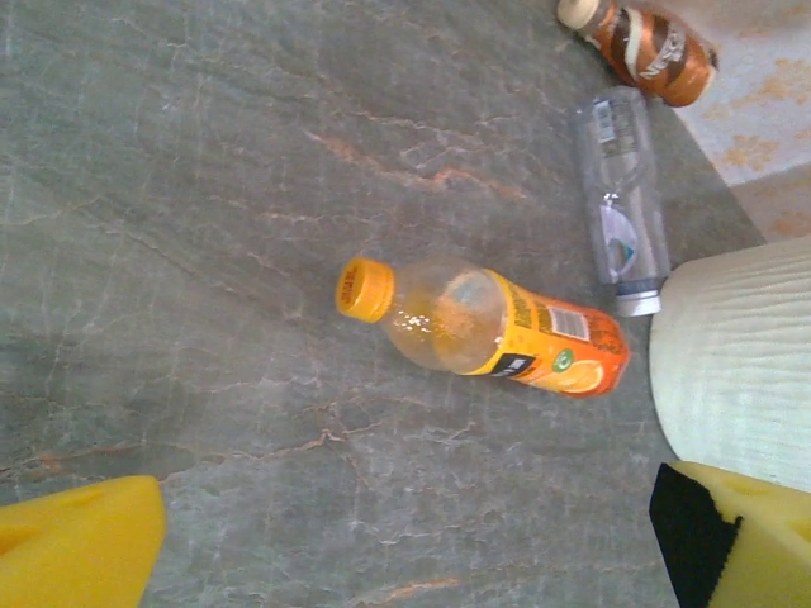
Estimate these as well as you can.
If tape were laid horizontally from the left edge of the picture, which would it reach only using more tape, the bottle located at (449, 313) or the white cap located at (635, 304)? The white cap
If the image were flipped left-to-right, on which side of the yellow cap located at (364, 291) would the white cap located at (635, 304) be, right or left? Left
If the bottle located at (449, 313) gets picked up only if it is not closer to the camera than the white cap located at (635, 304), does the bottle located at (449, 313) get picked up? No
